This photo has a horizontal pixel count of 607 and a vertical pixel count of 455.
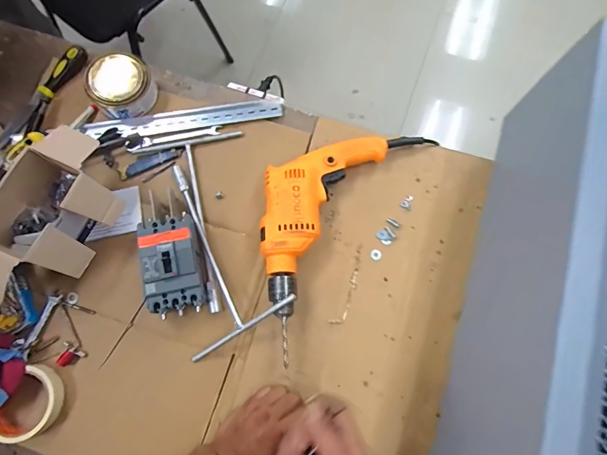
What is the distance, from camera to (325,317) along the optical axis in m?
0.573

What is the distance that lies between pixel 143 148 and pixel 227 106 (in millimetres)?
158

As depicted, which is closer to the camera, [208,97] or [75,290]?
[75,290]

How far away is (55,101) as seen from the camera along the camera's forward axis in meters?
0.671

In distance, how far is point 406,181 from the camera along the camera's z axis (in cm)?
63.2

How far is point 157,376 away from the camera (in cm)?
56.6

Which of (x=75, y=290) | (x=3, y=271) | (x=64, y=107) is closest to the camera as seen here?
(x=3, y=271)

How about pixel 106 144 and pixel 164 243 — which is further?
pixel 106 144

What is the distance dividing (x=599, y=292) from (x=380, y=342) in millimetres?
286

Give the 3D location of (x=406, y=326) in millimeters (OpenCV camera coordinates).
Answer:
(154, 147, 577)

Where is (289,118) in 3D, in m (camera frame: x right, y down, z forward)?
(-0.025, -0.189, 0.670)

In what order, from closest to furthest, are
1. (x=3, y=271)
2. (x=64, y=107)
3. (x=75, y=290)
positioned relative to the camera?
(x=3, y=271) → (x=75, y=290) → (x=64, y=107)

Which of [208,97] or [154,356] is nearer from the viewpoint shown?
[154,356]

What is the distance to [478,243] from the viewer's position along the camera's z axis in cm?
76.2

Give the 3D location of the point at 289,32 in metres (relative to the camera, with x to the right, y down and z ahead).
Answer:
(-0.051, -0.707, 1.401)

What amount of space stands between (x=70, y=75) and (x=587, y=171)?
2.613 feet

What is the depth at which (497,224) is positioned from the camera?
74.2cm

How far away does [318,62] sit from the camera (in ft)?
4.696

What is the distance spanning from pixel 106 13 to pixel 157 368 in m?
0.932

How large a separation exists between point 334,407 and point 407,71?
135.4 centimetres

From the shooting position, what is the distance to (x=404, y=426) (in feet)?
1.760

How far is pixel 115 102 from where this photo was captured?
621mm

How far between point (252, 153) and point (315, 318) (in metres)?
0.287
